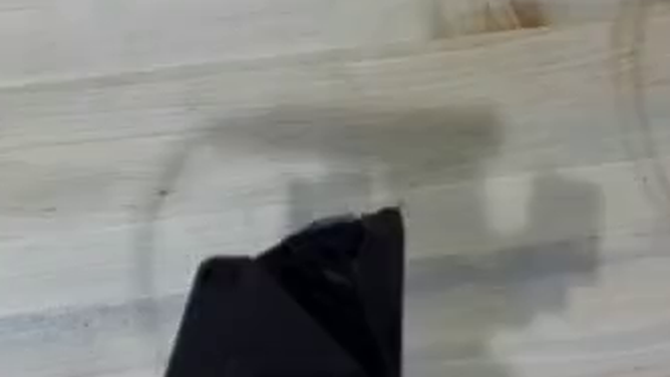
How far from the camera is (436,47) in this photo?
457 mm

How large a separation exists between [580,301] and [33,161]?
1.156 ft

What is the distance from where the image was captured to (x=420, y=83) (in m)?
0.458

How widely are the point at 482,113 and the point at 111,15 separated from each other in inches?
9.34

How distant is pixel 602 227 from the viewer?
0.458 meters

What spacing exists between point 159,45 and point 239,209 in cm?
11.3

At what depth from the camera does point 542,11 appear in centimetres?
45.4

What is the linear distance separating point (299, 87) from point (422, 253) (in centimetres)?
13.0

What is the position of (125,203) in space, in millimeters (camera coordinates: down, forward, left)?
(9, 464, 128)

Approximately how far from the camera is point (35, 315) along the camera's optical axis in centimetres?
46.7

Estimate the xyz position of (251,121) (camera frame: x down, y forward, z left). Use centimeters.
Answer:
(-4.2, 46.1, 5.1)

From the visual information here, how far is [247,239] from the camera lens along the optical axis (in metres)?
0.463

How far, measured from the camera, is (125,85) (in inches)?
18.18

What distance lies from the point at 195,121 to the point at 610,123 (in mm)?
263

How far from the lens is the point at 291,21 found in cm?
45.8

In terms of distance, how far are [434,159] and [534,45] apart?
0.097 metres

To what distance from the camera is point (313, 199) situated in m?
0.461

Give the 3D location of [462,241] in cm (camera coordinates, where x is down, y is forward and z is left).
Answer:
(3.4, 46.0, -8.1)
